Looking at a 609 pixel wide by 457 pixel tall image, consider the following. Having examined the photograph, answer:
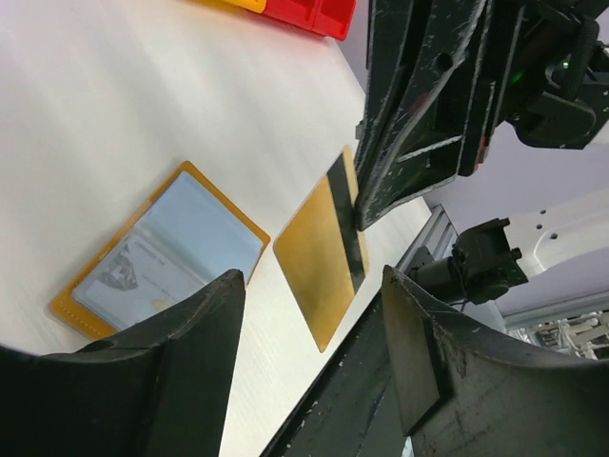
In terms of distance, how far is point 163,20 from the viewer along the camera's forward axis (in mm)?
365

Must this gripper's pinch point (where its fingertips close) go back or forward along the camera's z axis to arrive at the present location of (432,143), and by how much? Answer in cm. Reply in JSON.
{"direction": "forward", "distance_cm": 3.6}

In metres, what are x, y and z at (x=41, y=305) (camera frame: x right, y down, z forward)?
(-0.146, 0.041, 0.201)

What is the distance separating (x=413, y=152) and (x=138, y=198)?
198 mm

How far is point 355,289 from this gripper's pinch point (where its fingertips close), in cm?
4.3

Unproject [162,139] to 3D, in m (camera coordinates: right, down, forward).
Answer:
(-0.122, -0.074, 0.307)

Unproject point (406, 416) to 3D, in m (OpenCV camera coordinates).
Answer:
(0.028, 0.055, 0.108)

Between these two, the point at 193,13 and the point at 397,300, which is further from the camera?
the point at 193,13

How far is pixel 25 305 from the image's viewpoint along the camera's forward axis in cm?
19.5

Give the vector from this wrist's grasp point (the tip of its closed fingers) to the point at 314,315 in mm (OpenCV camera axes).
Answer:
(1, 17, 6)

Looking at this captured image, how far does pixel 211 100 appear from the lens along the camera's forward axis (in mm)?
374

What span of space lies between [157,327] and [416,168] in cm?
14.9

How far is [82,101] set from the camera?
0.871 feet

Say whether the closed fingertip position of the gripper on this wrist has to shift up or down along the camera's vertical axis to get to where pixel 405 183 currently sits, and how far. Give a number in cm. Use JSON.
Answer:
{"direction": "up", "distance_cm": 4.2}

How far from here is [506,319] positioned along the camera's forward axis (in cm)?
81.4

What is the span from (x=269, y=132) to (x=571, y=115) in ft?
0.946

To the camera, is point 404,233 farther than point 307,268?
Yes

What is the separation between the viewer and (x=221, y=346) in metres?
0.111

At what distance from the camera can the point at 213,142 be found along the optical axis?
35.2 cm

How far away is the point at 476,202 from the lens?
769 millimetres

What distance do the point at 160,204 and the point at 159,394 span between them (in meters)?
0.228

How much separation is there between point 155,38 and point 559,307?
84.6 cm

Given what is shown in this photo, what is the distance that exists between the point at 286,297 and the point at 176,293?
11.5 centimetres

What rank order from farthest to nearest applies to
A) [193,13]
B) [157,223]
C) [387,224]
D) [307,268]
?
[387,224] → [193,13] → [157,223] → [307,268]

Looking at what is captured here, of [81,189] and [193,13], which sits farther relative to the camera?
[193,13]

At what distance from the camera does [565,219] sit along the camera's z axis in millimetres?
416

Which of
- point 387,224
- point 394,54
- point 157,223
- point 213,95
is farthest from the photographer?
point 387,224
